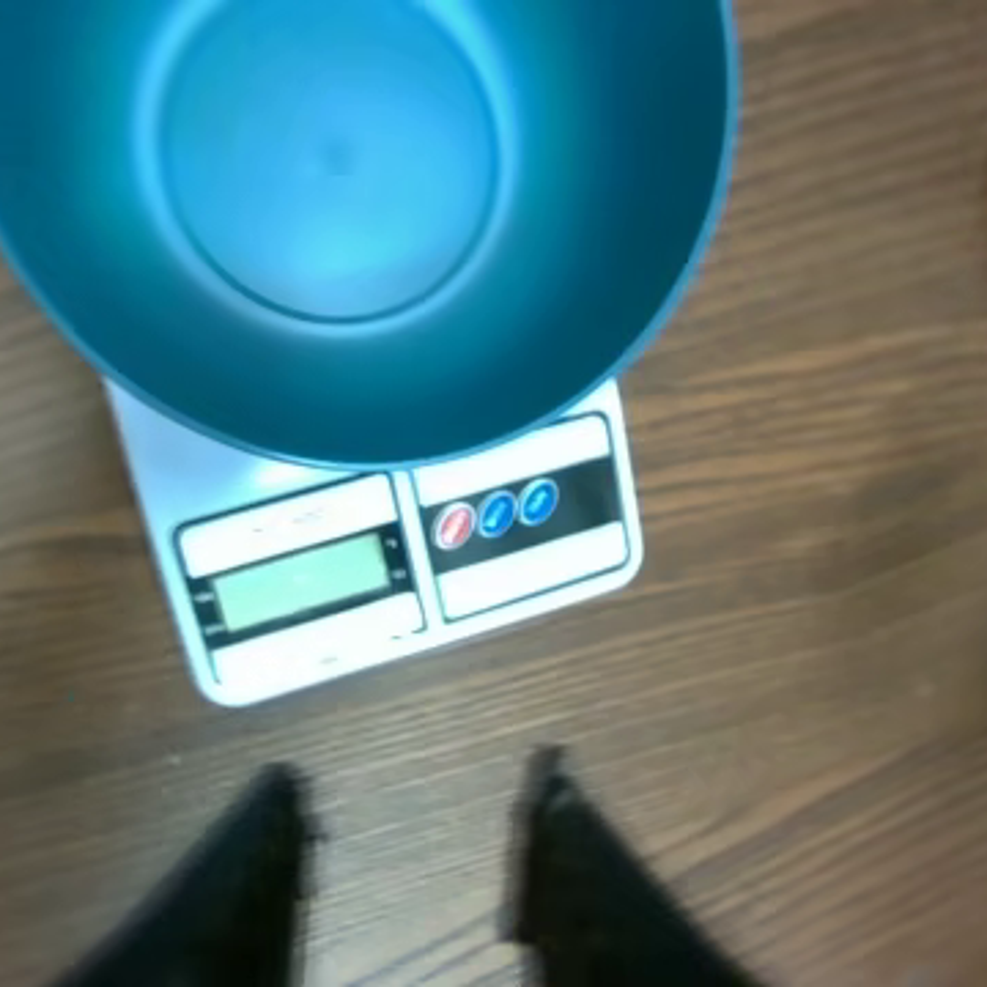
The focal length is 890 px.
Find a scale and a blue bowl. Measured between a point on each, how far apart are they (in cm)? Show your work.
Scale: at (335, 571), depth ≈ 27.6 cm
Blue bowl: at (355, 206), depth ≈ 24.9 cm
Offset in the image plane ≈ 10.4 cm
Depth offset = 27.6 - 24.9 = 2.7 cm
Straight-line distance = sqrt(offset in the image plane^2 + depth offset^2) = sqrt(10.4^2 + 2.7^2) = 10.7 cm
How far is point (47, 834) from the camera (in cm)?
28.2
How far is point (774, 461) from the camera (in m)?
0.330
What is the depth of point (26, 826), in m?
0.280
